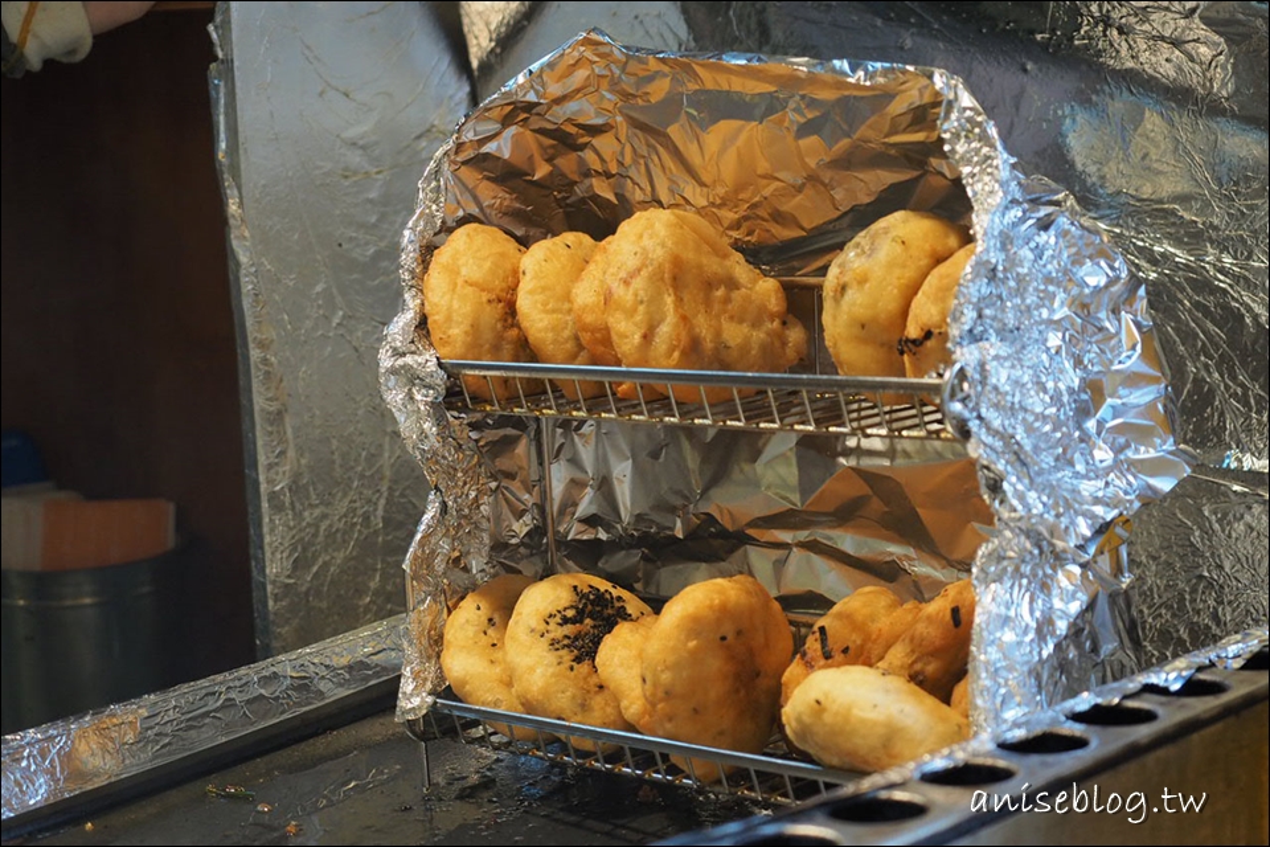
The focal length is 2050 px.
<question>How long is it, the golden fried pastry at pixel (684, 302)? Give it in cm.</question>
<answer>roughly 11.7 cm</answer>
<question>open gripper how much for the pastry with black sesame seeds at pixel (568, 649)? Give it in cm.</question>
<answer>roughly 9.0 cm</answer>
